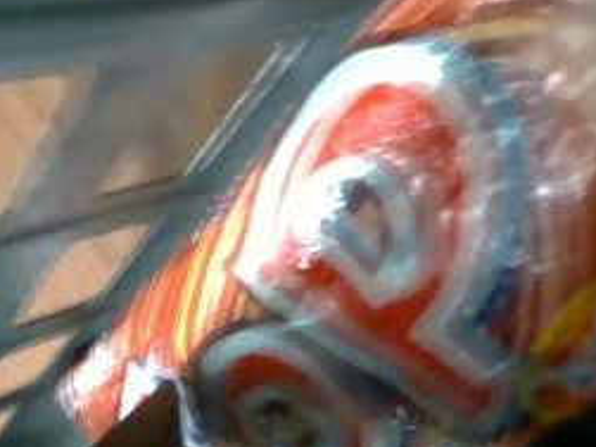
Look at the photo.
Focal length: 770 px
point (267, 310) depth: 3.4 in
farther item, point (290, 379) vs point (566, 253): point (290, 379)
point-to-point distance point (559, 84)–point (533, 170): 0.3 in
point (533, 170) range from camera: 2.5 in
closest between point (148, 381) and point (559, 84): point (559, 84)
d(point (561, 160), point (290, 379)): 1.6 in
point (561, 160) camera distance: 2.4 in
